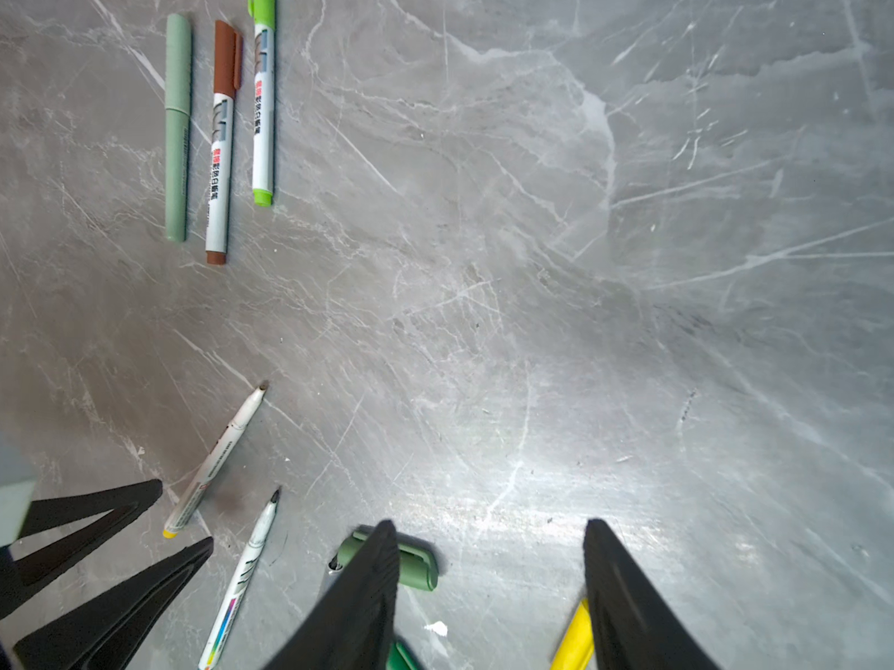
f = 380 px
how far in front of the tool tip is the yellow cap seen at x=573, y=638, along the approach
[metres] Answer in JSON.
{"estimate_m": 0.034}
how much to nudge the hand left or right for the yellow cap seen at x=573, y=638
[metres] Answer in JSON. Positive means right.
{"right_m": 0.038}
